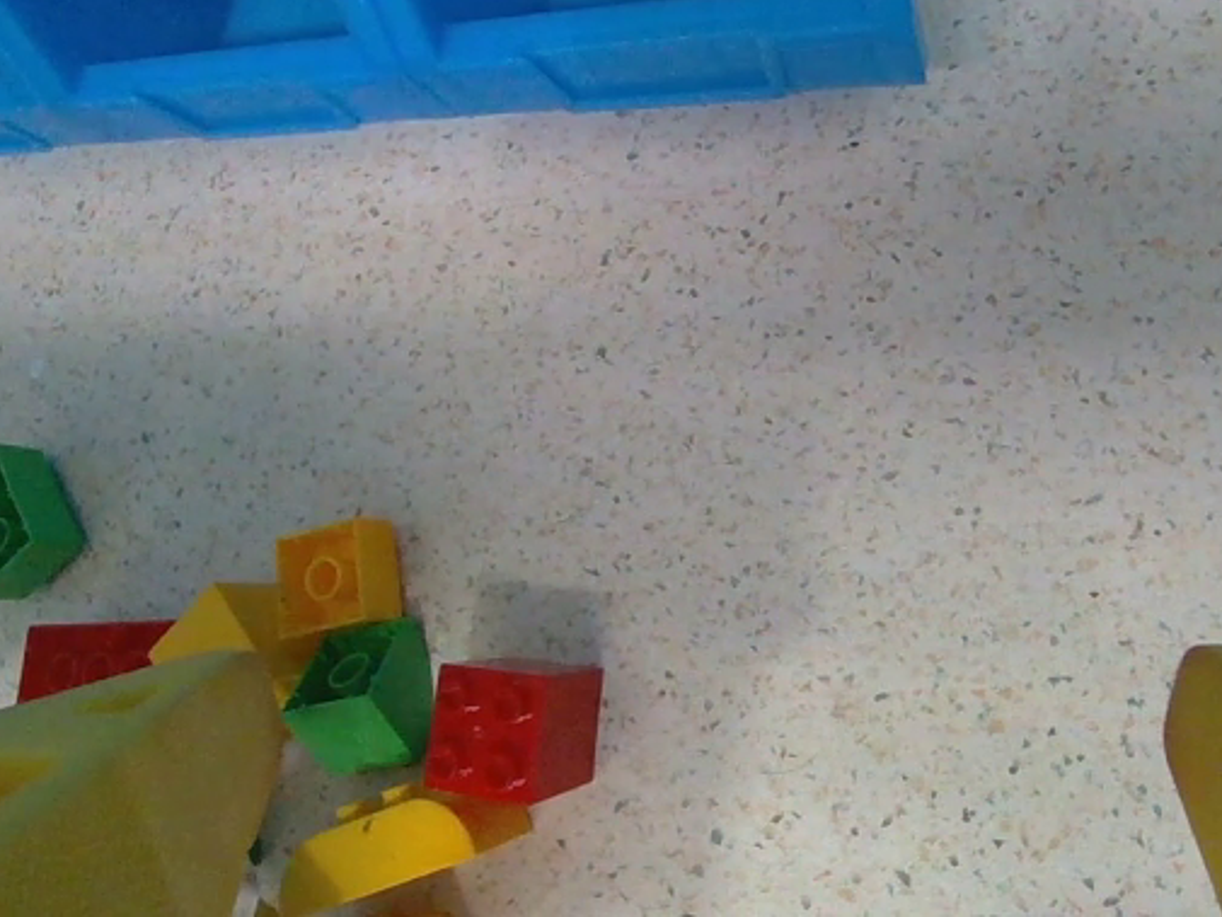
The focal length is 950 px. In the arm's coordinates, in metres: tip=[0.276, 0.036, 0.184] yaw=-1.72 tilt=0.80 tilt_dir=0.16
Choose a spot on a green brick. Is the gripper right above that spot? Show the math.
Green brick: at (15, 531)
Where the gripper would land: (914, 657)
Error right in the picture ≈ -0.312 m
Error up in the picture ≈ 0.043 m
Picture right, in the arm's axes = (cos(yaw), sin(yaw)) = (cos(-1.72), sin(-1.72)) = (-0.149, -0.989)
Picture up, in the arm's axes = (-sin(yaw), cos(yaw)) = (0.989, -0.149)
Move = error right × picture right + error up × picture up = -0.312 × (-0.149, -0.989) + 0.043 × (0.989, -0.149) = (0.089, 0.302) m
New position = tip + move = (0.276, 0.036) + (0.089, 0.302) = (0.365, 0.338) m
Length of the move = √(0.089² + 0.302²) = 0.315 m
Lined up (within 0.02 m)? 0.315 ≥ 0.02, so no
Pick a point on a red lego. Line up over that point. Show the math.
Red lego: at (516, 724)
Where the gripper would land: (914, 657)
Error right in the picture ≈ -0.098 m
Error up in the picture ≈ -0.016 m
Picture right, in the arm's axes = (cos(yaw), sin(yaw)) = (cos(-1.72), sin(-1.72)) = (-0.149, -0.989)
Picture up, in the arm's axes = (-sin(yaw), cos(yaw)) = (0.989, -0.149)
Move = error right × picture right + error up × picture up = -0.098 × (-0.149, -0.989) + (-0.016) × (0.989, -0.149) = (-0.001, 0.099) m
New position = tip + move = (0.276, 0.036) + (-0.001, 0.099) = (0.275, 0.135) m
Length of the move = √((-0.001)² + 0.099²) = 0.099 m
Already lined up (within 0.02 m)? 0.099 ≥ 0.02, so no
